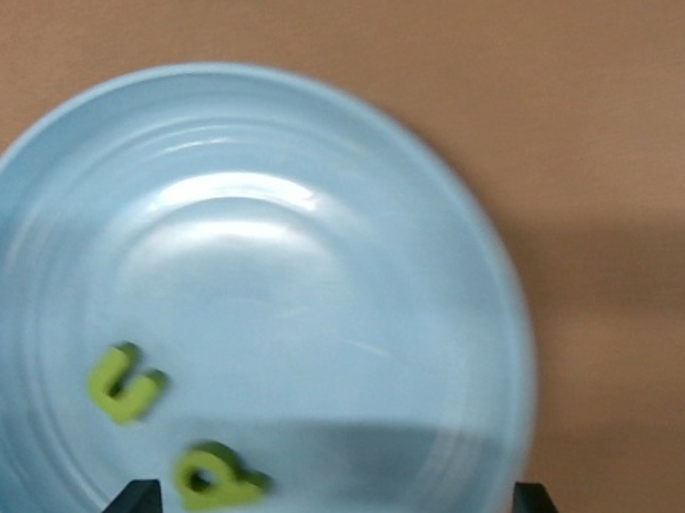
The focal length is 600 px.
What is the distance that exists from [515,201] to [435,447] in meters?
0.09

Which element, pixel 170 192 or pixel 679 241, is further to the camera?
pixel 170 192

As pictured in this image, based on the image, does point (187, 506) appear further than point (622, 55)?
Yes

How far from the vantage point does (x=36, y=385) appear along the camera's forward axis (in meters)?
0.22

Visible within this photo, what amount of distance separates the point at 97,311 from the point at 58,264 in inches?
0.84

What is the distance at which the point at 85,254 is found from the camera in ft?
0.71

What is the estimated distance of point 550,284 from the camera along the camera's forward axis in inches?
7.74

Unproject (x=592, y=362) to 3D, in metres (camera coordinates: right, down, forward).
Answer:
(0.085, 0.036, 0.197)

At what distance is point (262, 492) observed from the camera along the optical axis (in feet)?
0.70

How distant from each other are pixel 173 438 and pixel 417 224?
0.396 feet

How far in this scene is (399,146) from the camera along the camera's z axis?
0.590 ft

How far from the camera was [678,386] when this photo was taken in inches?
7.57

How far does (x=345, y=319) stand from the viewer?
0.21m

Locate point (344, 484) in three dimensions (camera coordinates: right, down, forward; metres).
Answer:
(0.001, 0.083, 0.211)

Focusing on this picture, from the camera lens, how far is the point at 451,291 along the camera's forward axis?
195 mm

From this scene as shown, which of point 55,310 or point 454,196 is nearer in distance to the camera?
point 454,196

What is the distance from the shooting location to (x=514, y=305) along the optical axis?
17.7 centimetres

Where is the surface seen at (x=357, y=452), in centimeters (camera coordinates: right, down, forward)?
(0.6, 7.0, 20.9)

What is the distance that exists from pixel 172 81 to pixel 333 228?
0.07 metres

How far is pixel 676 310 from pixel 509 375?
0.203ft

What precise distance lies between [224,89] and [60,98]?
0.07m
